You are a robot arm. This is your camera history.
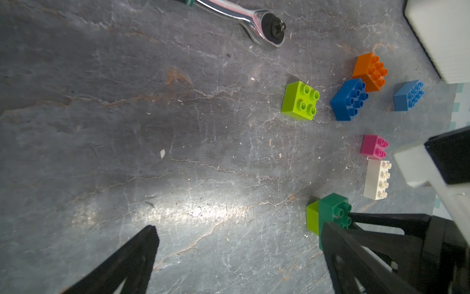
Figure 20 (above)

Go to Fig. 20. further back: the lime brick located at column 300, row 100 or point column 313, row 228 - Point column 313, row 228
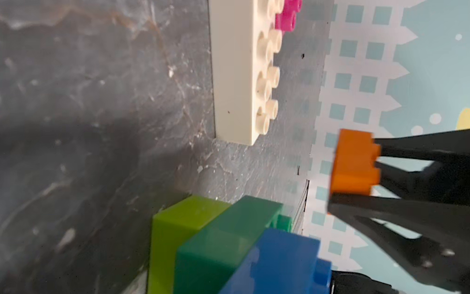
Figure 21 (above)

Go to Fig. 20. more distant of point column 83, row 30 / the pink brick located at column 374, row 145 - The pink brick located at column 374, row 145
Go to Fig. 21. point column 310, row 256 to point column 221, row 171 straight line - 7.6 cm
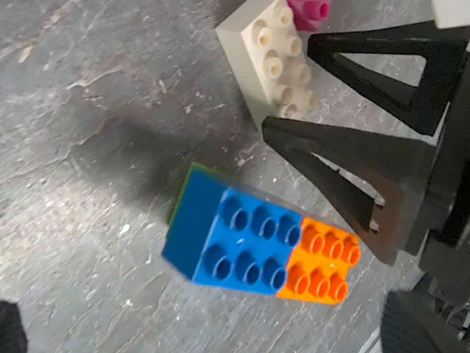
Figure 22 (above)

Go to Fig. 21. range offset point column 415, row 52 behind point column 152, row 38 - 48.6 cm
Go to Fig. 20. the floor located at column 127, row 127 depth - 12.1 cm
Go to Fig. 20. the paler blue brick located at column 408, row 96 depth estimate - 30.1 cm
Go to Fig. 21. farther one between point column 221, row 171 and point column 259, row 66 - Point column 221, row 171
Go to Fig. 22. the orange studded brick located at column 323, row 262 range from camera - 20.9 cm
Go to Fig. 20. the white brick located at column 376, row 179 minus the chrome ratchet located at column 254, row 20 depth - 13.4 cm
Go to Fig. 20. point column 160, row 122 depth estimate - 13.0 cm
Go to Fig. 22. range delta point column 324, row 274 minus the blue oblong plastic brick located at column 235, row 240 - 5.3 cm
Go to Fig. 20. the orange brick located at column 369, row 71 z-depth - 23.0 cm
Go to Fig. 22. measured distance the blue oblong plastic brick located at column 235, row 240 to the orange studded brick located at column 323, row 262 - 6.5 cm
